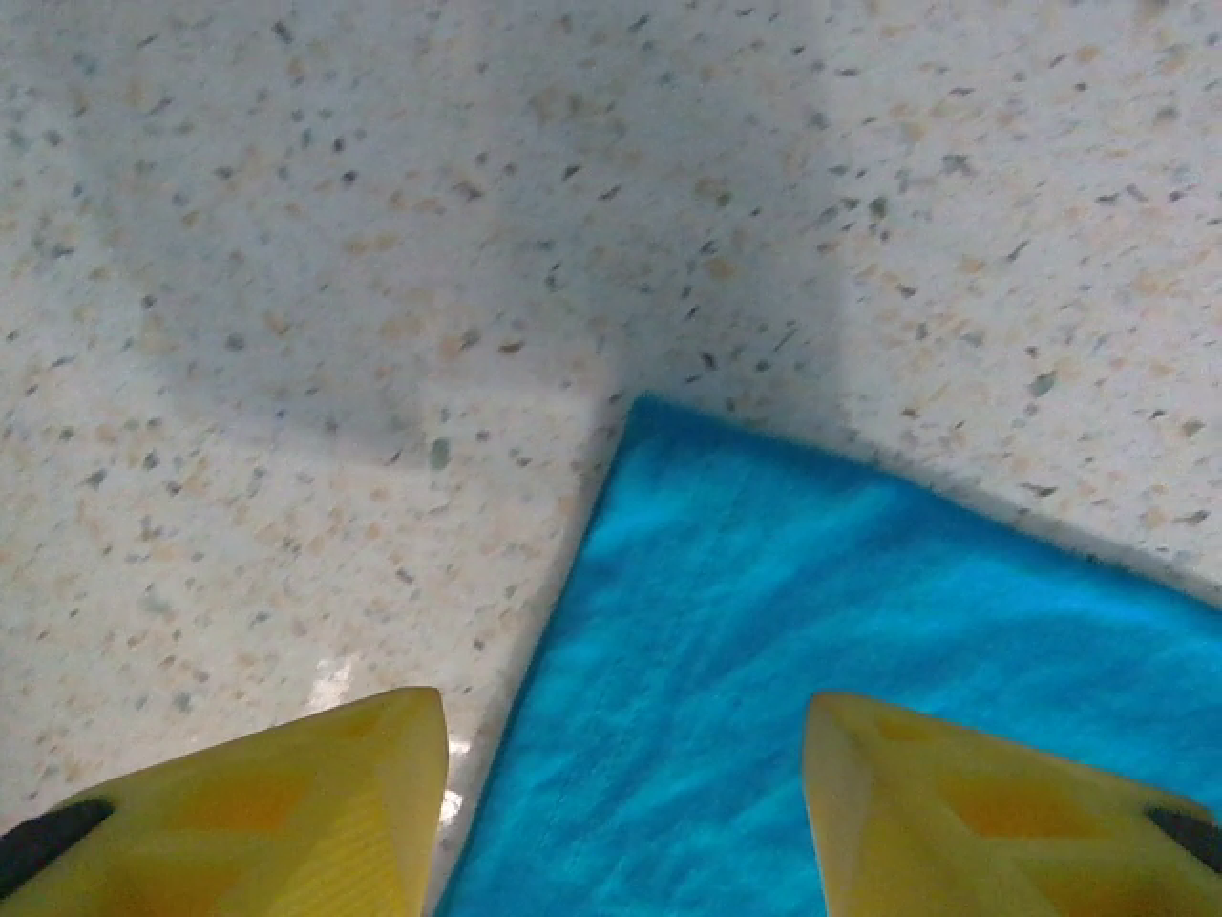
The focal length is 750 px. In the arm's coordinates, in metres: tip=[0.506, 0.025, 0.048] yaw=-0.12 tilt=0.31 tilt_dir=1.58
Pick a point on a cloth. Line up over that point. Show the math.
Cloth: pixel (753, 574)
Going straight down, the gripper lands at: (630, 632)
Error right in the image ≈ 0.020 m
Error up in the image ≈ 0.010 m
Image right, in the arm's axes = (cos(yaw), sin(yaw)) = (cos(-0.12), sin(-0.12)) = (0.993, -0.120)
Image up, in the arm's axes = (-sin(yaw), cos(yaw)) = (0.120, 0.993)
Move = error right · image right + error up · image up = 0.020 · (0.993, -0.120) + 0.010 · (0.120, 0.993) = (0.021, 0.008) m
Goal = tip + move = (0.506, 0.025) + (0.021, 0.008) = (0.527, 0.033) m
Length of the move = √(0.021² + 0.008²) = 0.022 m
Lined up before moving (within 0.02 m)? 0.022 ≥ 0.02, so no
